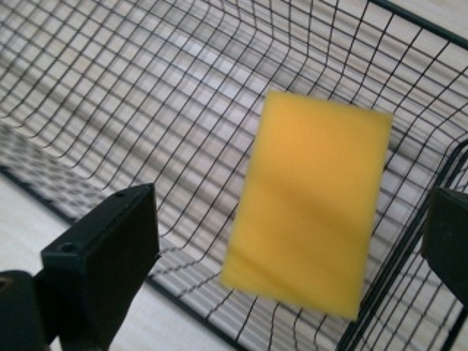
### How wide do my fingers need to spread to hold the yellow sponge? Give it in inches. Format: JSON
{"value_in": 2.6}

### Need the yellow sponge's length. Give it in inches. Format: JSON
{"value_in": 4.0}

